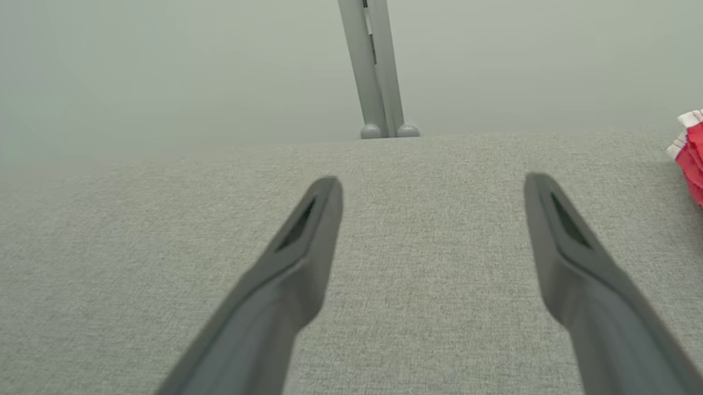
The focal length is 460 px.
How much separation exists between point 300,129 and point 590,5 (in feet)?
1.750

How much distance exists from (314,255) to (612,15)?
0.692 metres

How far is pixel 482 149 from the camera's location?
0.435m

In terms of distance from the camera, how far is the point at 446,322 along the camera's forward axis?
0.273 m

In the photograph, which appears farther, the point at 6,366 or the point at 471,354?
the point at 6,366

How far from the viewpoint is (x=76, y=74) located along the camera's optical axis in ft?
3.013

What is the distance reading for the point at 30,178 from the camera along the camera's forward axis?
0.595m

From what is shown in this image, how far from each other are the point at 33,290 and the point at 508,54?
632mm

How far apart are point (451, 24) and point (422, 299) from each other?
51.7 cm

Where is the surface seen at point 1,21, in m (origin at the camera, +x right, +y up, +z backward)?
(-0.637, 0.323, -0.888)

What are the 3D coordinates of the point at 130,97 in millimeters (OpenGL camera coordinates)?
(-415, 191, -918)

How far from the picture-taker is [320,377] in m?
0.265

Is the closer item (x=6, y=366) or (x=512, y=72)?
(x=6, y=366)

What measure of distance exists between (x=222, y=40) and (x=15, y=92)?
0.477m

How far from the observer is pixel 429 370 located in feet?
0.825

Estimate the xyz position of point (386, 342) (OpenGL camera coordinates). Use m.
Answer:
(0.021, -0.083, -0.271)

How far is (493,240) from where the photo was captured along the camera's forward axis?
0.318 meters

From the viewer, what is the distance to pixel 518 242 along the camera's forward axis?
310 mm

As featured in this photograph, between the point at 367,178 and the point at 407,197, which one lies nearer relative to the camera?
the point at 407,197

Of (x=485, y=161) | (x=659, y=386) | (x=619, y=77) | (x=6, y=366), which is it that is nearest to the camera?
(x=659, y=386)

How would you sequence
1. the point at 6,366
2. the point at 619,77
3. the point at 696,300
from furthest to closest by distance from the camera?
1. the point at 619,77
2. the point at 6,366
3. the point at 696,300

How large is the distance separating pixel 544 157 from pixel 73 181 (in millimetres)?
504

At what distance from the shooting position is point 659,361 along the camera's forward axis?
0.204 ft
